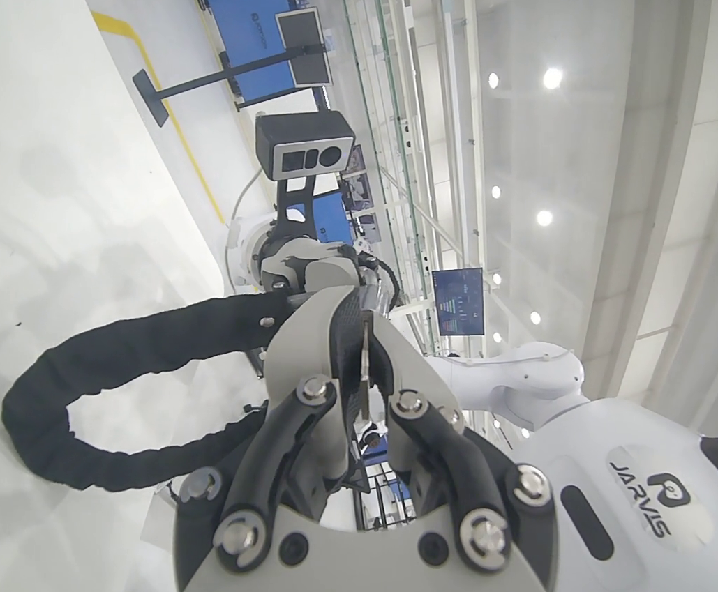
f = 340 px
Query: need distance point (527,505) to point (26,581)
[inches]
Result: About 11.5 inches
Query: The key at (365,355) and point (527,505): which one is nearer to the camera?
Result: Point (527,505)
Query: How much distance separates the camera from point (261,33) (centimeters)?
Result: About 351.3 centimeters
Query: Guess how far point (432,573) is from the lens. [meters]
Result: About 0.052 meters
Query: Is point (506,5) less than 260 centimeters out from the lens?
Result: No
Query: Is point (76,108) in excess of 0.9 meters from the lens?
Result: No
